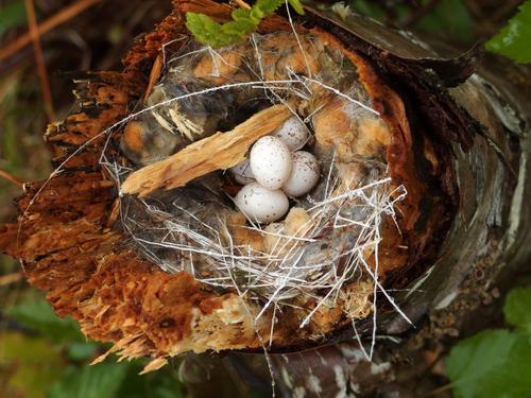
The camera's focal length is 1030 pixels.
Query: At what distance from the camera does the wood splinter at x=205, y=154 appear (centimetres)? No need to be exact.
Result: 30 cm, roughly.
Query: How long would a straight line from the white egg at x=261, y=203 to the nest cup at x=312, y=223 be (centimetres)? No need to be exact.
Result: I'd say 2 cm.
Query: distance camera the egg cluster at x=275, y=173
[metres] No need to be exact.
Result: Roughly 0.30 m from the viewpoint.
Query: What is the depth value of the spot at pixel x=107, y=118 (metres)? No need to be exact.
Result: Estimated at 0.30 m.
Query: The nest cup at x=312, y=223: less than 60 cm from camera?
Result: yes
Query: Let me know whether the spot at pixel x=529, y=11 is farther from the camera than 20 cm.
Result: yes
